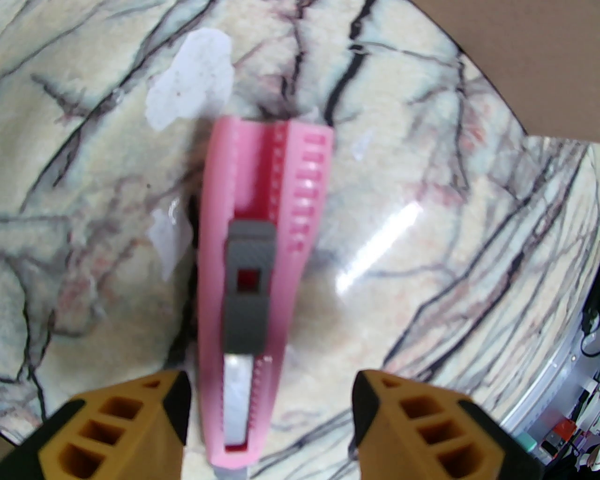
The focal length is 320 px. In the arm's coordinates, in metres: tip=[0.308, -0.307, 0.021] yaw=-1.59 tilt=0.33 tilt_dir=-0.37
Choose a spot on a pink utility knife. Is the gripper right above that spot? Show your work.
Pink utility knife: at (252, 281)
Going straight down, the gripper lands at: (254, 368)
Gap right in the image ≈ -0.001 m
Gap up in the image ≈ 0.032 m
Image right, in the arm's axes = (cos(yaw), sin(yaw)) = (cos(-1.59), sin(-1.59)) = (-0.019, -1.000)
Image up, in the arm's axes = (-sin(yaw), cos(yaw)) = (1.000, -0.019)
Move = gap right × image right + gap up × image up = -0.001 × (-0.019, -1.000) + 0.032 × (1.000, -0.019) = (0.032, 0.000) m
New position = tip + move = (0.308, -0.307) + (0.032, 0.000) = (0.340, -0.307) m
Distance to move = √(0.032² + 0.000²) = 0.032 m
Lined up (within 0.02 m)? 0.032 ≥ 0.02, so no
